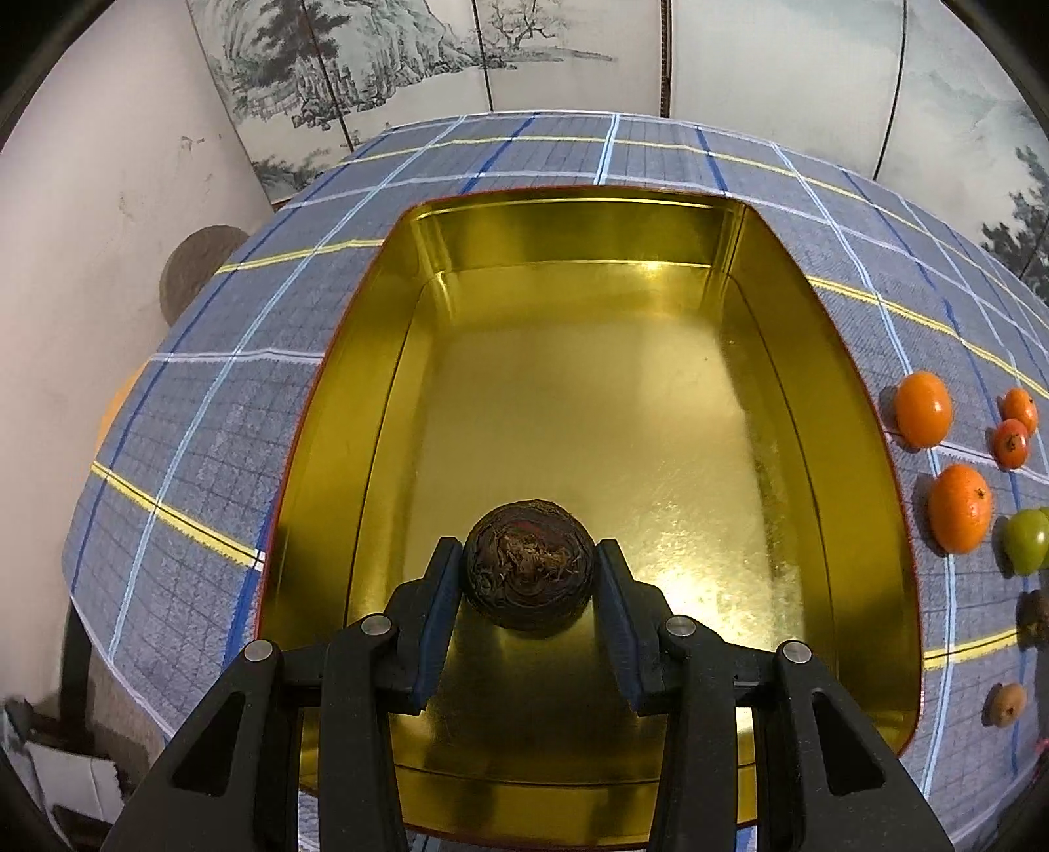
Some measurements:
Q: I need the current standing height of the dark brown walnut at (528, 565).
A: 3.1 cm.
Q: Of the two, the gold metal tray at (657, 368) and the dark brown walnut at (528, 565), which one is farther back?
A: The gold metal tray.
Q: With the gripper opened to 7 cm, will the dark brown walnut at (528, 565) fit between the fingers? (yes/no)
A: Yes.
